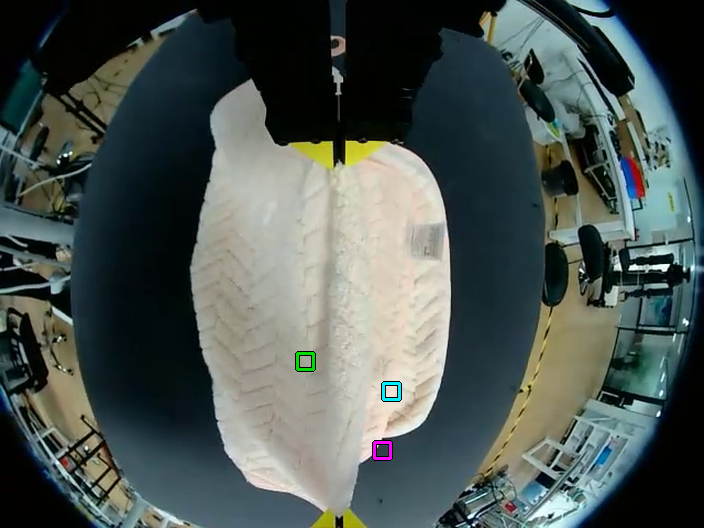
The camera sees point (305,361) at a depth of 5.8 inches.
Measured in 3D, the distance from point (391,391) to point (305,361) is 3.1 inches.
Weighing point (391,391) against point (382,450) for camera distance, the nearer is point (391,391).
